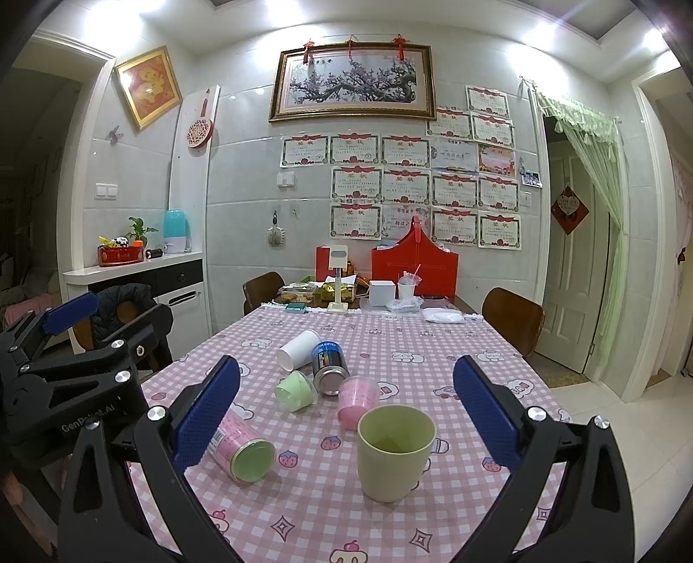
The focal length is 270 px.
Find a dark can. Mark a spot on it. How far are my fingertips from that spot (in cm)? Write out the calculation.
Where the fingertips would meet: at (348, 356), depth ≈ 12.9 cm
Dark can: at (330, 372), depth ≈ 43.6 cm
Ahead = object depth − fingertip depth = 43.6 − 12.9 = 30.7 cm
Right of the fingertips ≈ -2.7 cm
Down from the fingertips ≈ 11.5 cm
Straight-line distance = √(ahead² + right² + down²) = √(30.7² + (-2.7)² + 11.5²) = 32.9 cm
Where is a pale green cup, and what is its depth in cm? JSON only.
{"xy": [395, 435], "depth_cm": 27.2}
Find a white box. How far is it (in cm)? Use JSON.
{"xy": [381, 290], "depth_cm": 103.5}
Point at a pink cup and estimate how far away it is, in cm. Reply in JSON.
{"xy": [359, 393], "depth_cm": 37.4}
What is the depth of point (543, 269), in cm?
129.1
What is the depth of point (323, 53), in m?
1.212
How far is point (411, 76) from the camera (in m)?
1.183
